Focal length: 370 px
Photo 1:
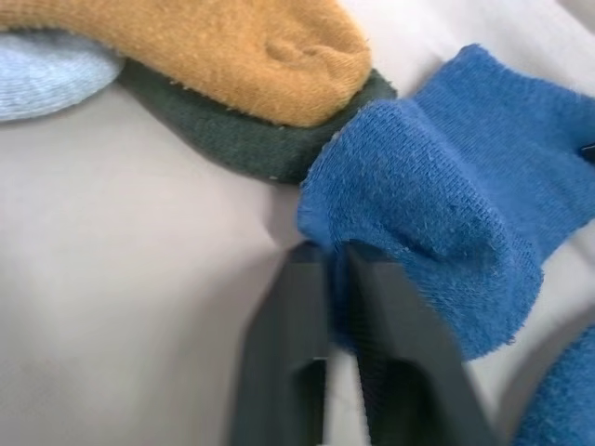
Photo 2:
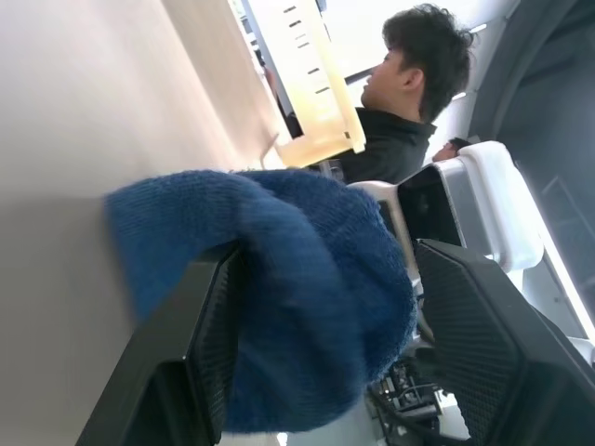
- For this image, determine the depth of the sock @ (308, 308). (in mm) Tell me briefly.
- The sock @ (308, 308) is at a depth of 88 millimeters.
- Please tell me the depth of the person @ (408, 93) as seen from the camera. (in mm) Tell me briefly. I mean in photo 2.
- The person @ (408, 93) appears at a camera distance of 931 millimeters.
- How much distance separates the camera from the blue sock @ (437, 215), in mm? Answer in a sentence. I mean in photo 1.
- The range from the camera to the blue sock @ (437, 215) is 96 millimeters.
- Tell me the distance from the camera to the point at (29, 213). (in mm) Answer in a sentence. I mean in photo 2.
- Along the camera's viewing axis, the point at (29, 213) is 93 millimeters out.
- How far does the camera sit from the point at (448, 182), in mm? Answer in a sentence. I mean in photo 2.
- The distance between the lens and the point at (448, 182) is 118 millimeters.
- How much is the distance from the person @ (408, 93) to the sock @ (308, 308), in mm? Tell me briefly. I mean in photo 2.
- Straight-line distance, the person @ (408, 93) to the sock @ (308, 308): 959 millimeters.
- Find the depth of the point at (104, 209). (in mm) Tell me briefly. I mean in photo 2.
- The depth of the point at (104, 209) is 118 millimeters.
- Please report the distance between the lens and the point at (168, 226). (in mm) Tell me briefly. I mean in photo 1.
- The point at (168, 226) sits 95 millimeters from the camera.
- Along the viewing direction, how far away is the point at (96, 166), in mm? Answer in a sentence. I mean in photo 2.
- The estimated depth of the point at (96, 166) from the camera is 123 millimeters.
